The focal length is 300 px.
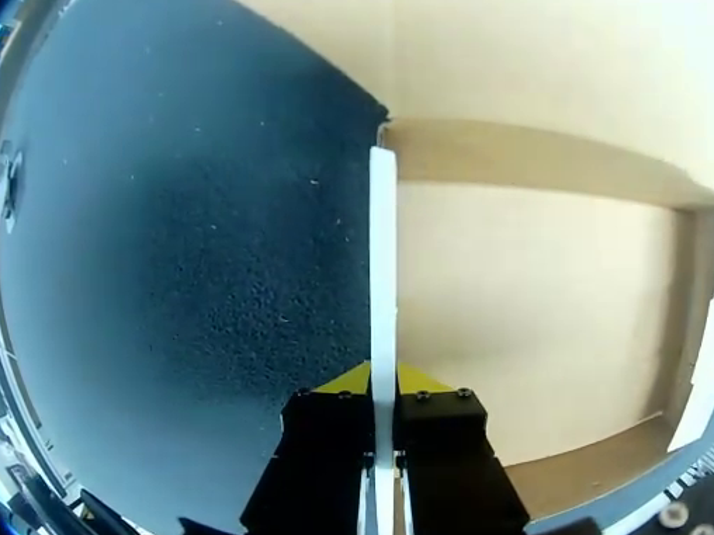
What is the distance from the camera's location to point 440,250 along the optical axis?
10.5cm

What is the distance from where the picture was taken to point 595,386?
0.340 feet

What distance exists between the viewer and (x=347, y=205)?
0.106m

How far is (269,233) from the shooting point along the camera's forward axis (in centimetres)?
10.9

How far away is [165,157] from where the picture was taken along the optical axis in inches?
4.39

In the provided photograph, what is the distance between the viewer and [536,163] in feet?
0.315

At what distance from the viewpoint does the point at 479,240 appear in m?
0.103

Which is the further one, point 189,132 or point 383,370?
point 189,132

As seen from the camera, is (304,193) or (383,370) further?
(304,193)

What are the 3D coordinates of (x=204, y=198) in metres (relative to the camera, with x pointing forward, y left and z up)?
(0.111, 0.065, 0.028)

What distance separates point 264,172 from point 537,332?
5.03 inches

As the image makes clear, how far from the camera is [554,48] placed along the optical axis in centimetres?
8.7

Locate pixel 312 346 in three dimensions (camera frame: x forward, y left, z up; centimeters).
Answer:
(11.3, 1.8, -3.1)

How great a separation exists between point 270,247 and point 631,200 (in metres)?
0.163

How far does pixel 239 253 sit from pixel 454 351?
93 millimetres

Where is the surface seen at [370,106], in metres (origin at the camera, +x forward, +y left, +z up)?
(0.101, -0.004, 0.061)

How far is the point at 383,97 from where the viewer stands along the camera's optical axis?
100 mm

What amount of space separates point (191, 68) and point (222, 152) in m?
0.058

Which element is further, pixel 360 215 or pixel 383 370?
pixel 360 215

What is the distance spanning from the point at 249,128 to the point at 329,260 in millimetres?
64

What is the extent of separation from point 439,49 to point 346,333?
4.80 inches
